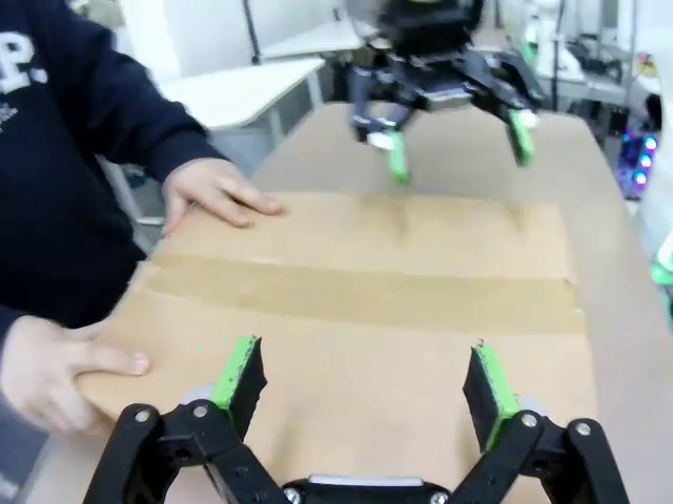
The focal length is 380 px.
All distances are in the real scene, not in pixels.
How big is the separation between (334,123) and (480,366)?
2.246 ft

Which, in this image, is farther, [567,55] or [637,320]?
[567,55]

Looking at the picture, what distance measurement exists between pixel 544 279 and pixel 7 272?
0.528m

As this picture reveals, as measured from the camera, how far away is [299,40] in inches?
68.18

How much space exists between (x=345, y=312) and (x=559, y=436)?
0.165 meters

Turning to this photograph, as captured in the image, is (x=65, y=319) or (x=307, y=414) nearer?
(x=307, y=414)

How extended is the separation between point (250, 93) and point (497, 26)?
52.64 inches

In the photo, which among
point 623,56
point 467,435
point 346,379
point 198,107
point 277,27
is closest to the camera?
point 467,435

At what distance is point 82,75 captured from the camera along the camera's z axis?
371mm

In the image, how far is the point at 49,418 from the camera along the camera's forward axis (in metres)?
0.212

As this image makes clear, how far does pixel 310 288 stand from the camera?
268mm

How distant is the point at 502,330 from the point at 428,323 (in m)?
0.046

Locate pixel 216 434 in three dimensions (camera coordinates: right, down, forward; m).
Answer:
(-0.032, 0.047, 0.092)

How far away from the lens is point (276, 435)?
0.610 feet

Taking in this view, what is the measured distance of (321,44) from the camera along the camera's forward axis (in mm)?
1539

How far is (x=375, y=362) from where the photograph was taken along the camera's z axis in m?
0.213

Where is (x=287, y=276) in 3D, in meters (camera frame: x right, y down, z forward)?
(-0.036, 0.014, 0.281)

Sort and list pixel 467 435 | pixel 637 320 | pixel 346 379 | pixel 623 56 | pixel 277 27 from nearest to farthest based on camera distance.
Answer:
pixel 467 435 < pixel 346 379 < pixel 637 320 < pixel 623 56 < pixel 277 27

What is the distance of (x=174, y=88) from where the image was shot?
135.8 centimetres

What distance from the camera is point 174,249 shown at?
32.6 centimetres

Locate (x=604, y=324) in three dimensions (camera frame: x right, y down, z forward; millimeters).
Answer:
(263, 67, 309)

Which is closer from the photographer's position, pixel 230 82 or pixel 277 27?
pixel 230 82

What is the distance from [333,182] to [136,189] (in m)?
2.373
